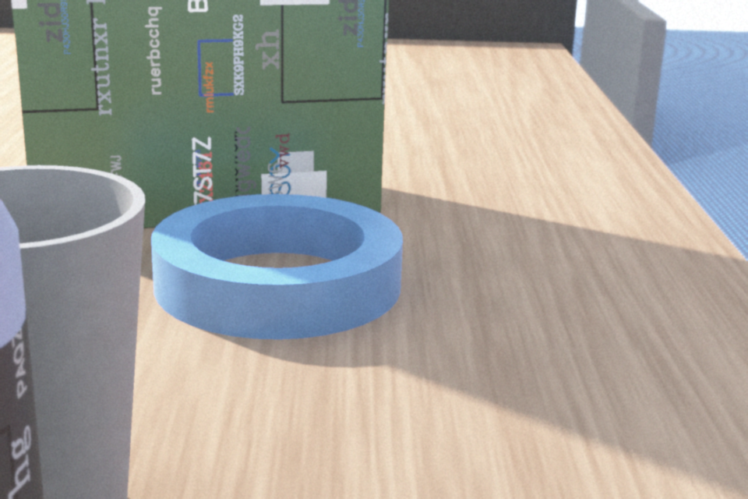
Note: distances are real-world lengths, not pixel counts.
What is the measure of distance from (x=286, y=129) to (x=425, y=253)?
0.311 feet

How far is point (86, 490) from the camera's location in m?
0.30

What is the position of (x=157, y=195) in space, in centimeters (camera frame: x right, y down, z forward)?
(-10.8, -2.7, 54.9)

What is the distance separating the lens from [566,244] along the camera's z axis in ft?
1.81

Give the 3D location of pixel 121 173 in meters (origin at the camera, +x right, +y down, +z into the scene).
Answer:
(-0.123, -0.037, 0.540)

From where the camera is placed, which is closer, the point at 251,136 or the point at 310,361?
the point at 310,361

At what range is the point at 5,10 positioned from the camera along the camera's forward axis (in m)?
1.01

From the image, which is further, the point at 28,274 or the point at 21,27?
the point at 21,27

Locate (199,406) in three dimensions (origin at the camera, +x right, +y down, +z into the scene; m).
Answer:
(-0.062, 0.056, 0.393)

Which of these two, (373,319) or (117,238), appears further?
(373,319)

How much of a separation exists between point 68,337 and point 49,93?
0.876 ft

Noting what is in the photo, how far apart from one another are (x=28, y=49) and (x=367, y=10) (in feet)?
0.53

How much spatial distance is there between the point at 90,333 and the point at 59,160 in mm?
267

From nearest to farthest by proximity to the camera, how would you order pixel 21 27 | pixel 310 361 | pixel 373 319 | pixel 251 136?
pixel 310 361, pixel 373 319, pixel 21 27, pixel 251 136

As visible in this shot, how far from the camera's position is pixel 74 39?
1.678 feet

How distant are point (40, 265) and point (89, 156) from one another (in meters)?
0.28

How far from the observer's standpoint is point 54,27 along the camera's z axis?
507 mm

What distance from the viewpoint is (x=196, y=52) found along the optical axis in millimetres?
529

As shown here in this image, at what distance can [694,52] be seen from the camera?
14.019 feet

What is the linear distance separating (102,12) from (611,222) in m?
0.28

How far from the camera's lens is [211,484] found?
0.35 metres

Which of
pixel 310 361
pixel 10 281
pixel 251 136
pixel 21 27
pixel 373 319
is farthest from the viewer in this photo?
pixel 251 136

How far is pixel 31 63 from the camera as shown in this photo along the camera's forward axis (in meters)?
0.51
